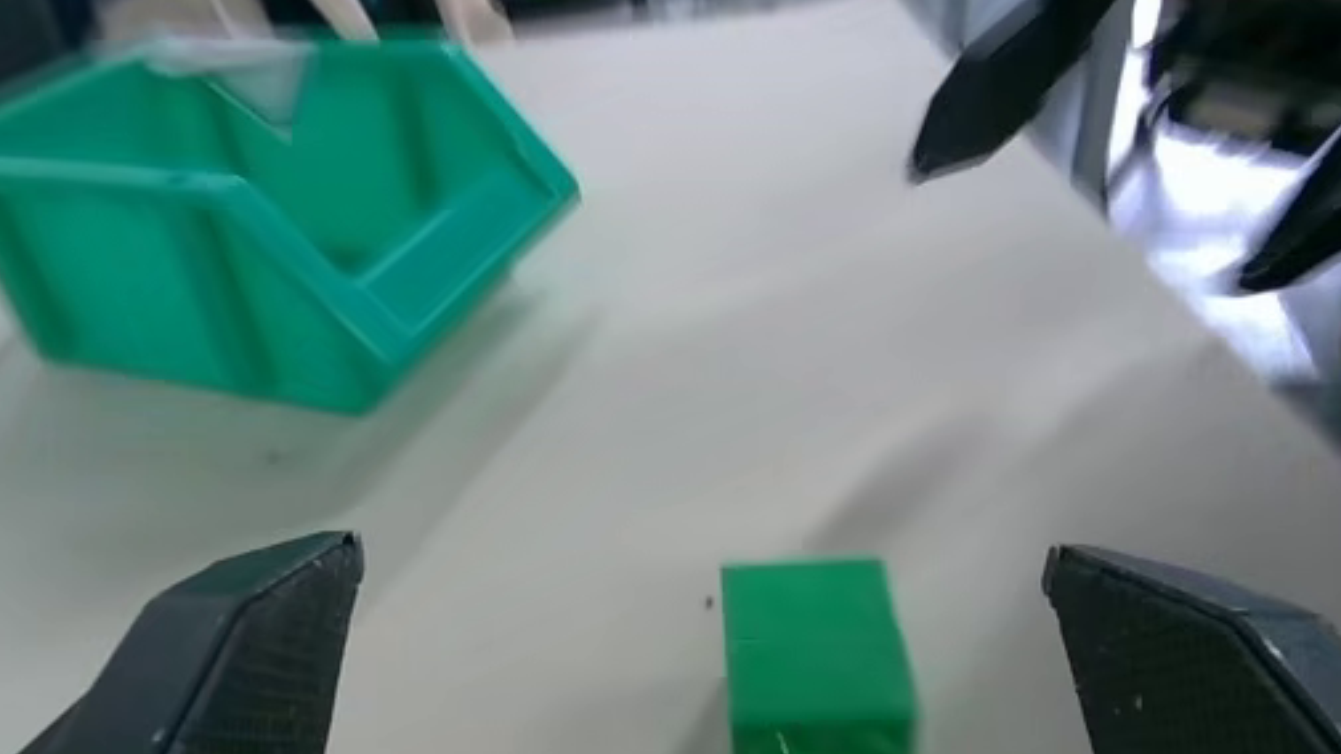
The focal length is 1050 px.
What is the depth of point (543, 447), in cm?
30.4
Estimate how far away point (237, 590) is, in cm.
7.8
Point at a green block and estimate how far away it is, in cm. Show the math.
Position in the image: (819, 659)
Opposite edges: (731, 701), (911, 689)
Span in pixels = √((911 − 731)² + (701 − 689)²) = 180 px
Actual span ≈ 3.0 cm
Distance = focal length × actual span ÷ span in pixels = 1050 × 3.0 ÷ 180 = 17.5 cm
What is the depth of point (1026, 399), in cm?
29.4
